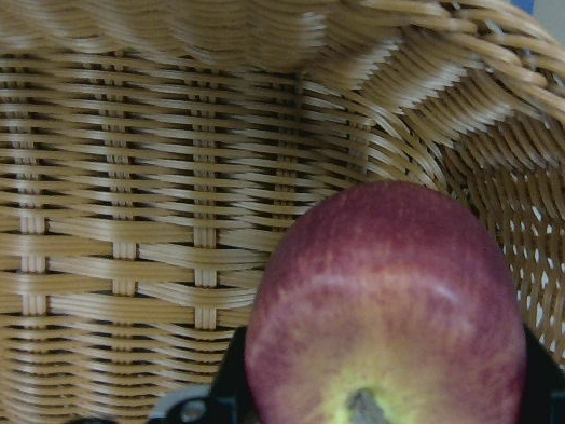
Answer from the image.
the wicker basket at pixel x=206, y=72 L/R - Left.
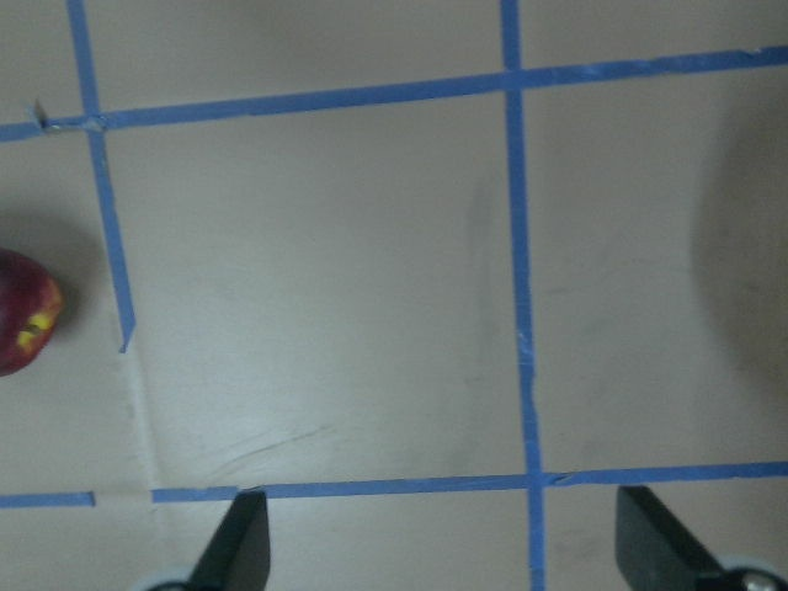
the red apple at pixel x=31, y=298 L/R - Left.
